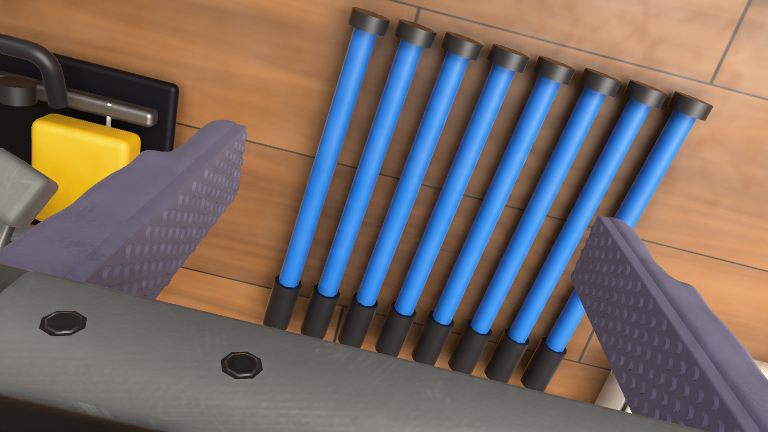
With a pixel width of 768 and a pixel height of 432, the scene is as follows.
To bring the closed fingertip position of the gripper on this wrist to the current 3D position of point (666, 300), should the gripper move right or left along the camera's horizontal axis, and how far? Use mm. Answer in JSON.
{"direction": "right", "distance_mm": 57}

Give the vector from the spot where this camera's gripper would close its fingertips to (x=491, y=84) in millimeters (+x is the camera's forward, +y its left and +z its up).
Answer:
(201, -61, 83)

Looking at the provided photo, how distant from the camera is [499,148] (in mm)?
423

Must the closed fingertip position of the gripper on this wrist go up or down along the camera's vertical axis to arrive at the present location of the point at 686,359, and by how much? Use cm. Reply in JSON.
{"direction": "down", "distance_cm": 3.3}

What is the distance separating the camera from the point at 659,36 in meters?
0.386

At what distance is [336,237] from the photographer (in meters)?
0.442

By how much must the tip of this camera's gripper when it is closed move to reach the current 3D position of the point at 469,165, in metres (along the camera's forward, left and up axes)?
(0.224, -0.050, 0.032)

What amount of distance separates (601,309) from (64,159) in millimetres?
358

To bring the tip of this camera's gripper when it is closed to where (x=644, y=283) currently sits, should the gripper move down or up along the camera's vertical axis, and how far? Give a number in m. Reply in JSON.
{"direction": "down", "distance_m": 0.020}

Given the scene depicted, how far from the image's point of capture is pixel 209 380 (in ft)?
0.211

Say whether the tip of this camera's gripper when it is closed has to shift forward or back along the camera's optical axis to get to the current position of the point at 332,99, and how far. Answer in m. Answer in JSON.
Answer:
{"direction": "forward", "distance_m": 0.218}

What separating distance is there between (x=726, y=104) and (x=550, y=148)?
0.120 metres

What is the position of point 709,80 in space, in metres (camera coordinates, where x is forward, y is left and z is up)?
(0.396, -0.219, 0.091)

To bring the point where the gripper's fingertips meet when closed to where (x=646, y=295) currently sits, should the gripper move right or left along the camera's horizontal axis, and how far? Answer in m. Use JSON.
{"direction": "right", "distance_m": 0.054}

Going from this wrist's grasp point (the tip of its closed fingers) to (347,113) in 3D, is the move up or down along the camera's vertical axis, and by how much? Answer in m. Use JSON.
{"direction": "up", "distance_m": 0.066}

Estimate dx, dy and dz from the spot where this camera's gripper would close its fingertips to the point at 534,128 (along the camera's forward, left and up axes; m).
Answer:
(0.210, -0.092, 0.056)

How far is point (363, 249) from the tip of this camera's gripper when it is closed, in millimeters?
280

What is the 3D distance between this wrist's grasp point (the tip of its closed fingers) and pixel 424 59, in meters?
0.240

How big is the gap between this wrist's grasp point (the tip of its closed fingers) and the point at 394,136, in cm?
24.5

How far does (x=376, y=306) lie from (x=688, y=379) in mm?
356
